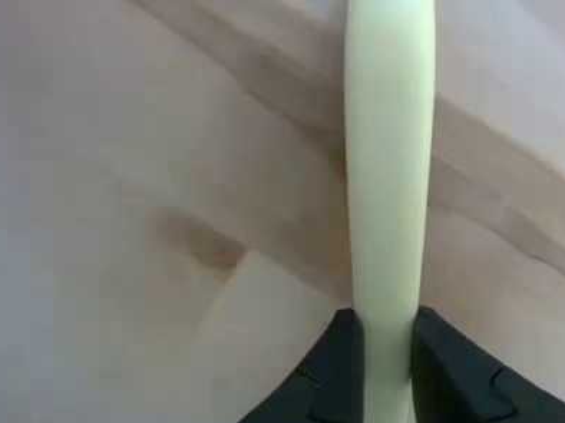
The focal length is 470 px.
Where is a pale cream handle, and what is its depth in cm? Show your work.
Location: (390, 23)
Endpoints: (350, 222), (425, 222)
Size in the image = 425 − 350 = 75 px
True size ≈ 1.6 cm
Depth = focal length × true size ÷ size in the image = 470 × 1.6 ÷ 75 = 10.0 cm
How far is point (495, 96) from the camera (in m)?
0.121
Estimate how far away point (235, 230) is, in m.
0.114
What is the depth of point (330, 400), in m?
0.065
